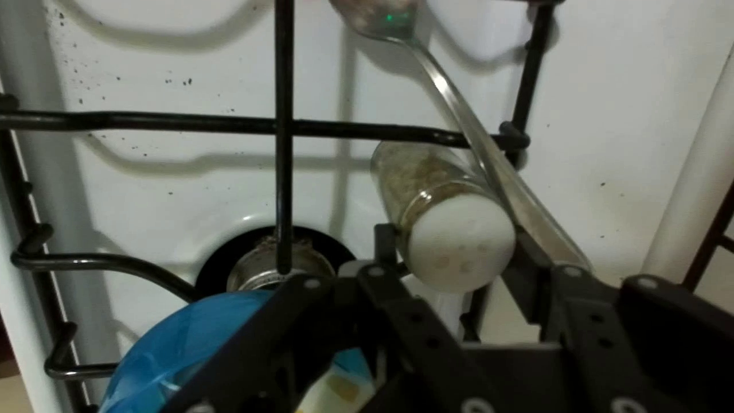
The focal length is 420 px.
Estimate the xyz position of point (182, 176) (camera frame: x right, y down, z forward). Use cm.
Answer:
(-9.4, -1.6, 21.3)

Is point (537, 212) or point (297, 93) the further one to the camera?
point (297, 93)

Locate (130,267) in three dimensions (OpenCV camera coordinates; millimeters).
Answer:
(-98, 24, 173)

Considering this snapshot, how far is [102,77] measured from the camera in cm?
18.8

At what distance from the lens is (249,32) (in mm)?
190

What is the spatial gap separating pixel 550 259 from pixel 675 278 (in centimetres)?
16.5

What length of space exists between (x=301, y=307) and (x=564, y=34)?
0.555ft

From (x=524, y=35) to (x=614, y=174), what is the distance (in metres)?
0.09

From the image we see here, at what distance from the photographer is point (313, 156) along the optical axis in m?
0.22

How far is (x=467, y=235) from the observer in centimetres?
14.6

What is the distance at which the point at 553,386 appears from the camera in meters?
0.08

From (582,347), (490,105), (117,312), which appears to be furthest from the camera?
(117,312)

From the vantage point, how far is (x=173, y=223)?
223 millimetres

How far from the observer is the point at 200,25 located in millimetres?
186

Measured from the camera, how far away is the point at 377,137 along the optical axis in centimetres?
17.3

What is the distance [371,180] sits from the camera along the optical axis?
22.7 centimetres

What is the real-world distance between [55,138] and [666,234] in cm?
32.0

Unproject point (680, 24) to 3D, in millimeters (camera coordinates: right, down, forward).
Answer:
(144, -85, 195)

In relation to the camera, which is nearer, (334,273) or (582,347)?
(582,347)

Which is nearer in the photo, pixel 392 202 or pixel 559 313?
pixel 559 313

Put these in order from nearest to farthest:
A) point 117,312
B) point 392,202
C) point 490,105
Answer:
1. point 392,202
2. point 490,105
3. point 117,312

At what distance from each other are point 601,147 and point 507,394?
0.578 feet

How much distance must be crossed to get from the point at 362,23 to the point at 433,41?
0.154 ft
